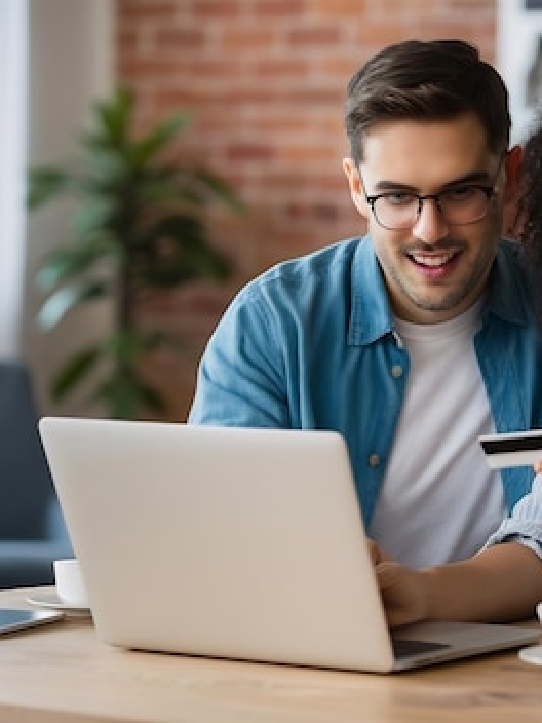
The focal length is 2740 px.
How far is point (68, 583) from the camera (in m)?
2.920
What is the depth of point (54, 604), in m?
2.942
